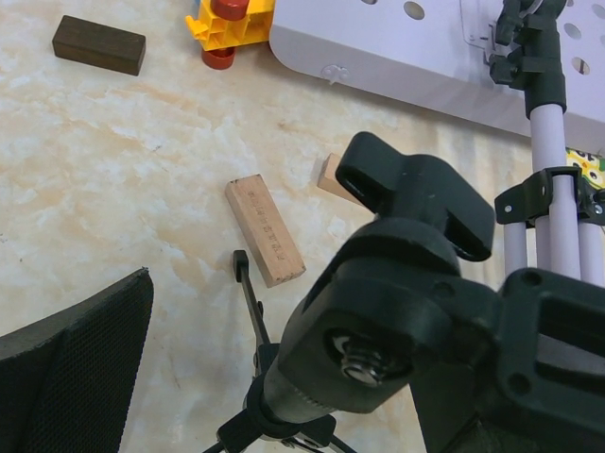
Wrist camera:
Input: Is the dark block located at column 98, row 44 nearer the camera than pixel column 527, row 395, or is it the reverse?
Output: Pixel column 527, row 395.
